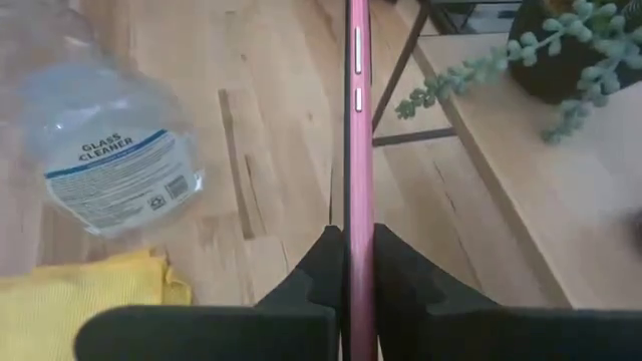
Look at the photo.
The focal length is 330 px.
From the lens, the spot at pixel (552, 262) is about 186 mm away.
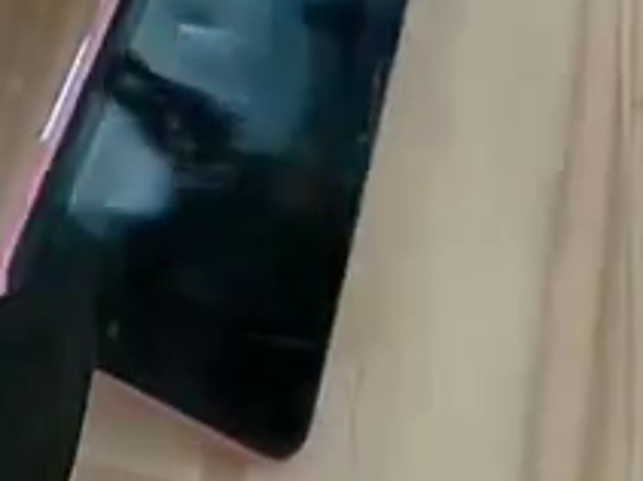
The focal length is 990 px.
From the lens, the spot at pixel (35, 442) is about 91 mm away.
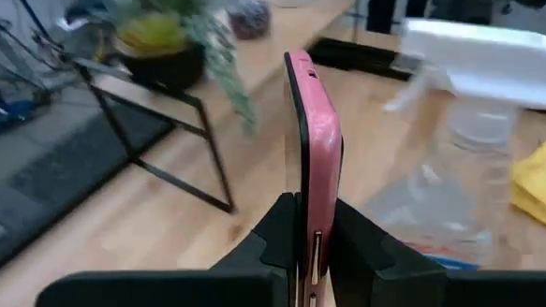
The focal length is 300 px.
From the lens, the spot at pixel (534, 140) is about 456 mm away.
